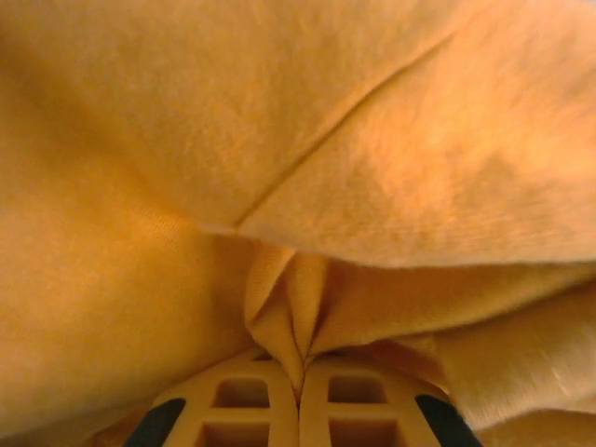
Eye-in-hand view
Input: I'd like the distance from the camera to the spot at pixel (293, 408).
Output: It's 6.1 cm away.
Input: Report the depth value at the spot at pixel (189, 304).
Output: Depth: 7.6 cm.
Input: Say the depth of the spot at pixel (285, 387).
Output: The depth is 6.7 cm.
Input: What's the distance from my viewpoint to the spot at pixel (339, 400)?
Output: I'd say 7.2 cm.
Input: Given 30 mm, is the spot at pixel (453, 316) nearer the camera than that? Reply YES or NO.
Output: NO
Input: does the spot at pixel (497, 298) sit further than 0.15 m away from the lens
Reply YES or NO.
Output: NO
